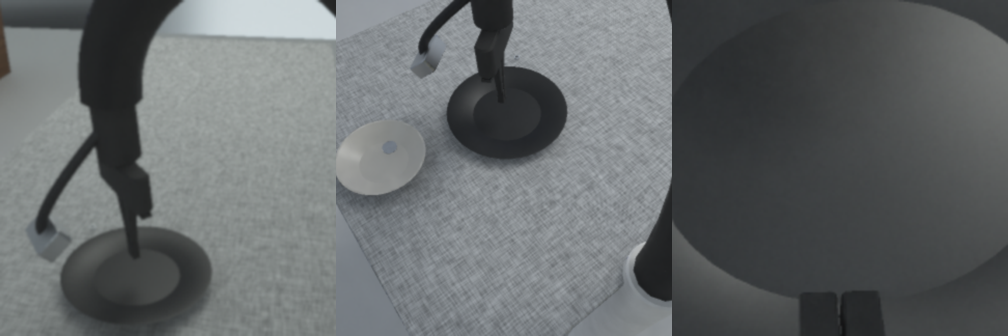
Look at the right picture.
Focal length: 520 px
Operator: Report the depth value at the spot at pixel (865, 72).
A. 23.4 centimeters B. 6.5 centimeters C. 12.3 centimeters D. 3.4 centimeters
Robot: C. 12.3 centimeters
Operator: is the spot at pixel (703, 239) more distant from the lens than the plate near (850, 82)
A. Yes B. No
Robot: A. Yes
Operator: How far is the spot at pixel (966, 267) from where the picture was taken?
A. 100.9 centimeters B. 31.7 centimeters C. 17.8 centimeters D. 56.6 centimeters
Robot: C. 17.8 centimeters
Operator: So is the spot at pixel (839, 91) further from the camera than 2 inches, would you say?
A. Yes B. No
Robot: A. Yes
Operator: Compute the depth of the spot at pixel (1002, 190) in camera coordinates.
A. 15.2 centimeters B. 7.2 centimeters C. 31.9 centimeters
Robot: A. 15.2 centimeters
